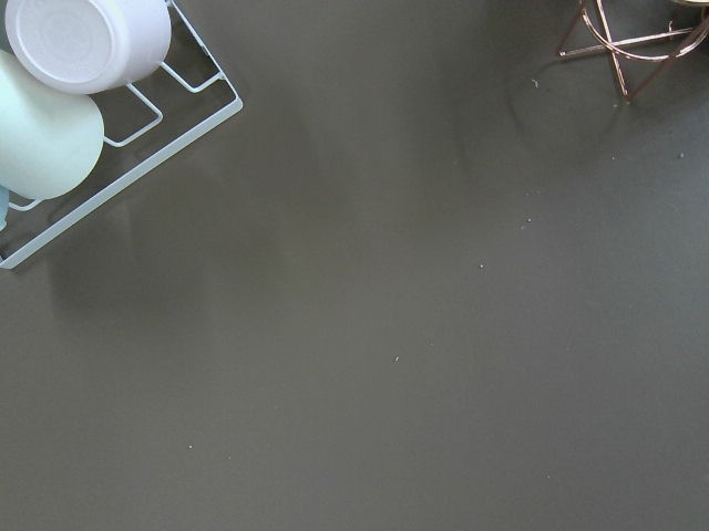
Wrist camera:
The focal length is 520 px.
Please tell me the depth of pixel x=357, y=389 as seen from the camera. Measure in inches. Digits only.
14.8
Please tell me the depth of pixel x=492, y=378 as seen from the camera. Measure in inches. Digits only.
14.5
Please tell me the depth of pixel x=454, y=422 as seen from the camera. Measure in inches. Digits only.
14.5
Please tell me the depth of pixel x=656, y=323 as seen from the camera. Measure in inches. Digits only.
14.4
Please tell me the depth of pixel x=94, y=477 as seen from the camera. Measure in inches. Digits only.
15.0
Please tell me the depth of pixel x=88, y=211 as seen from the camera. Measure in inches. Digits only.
16.0
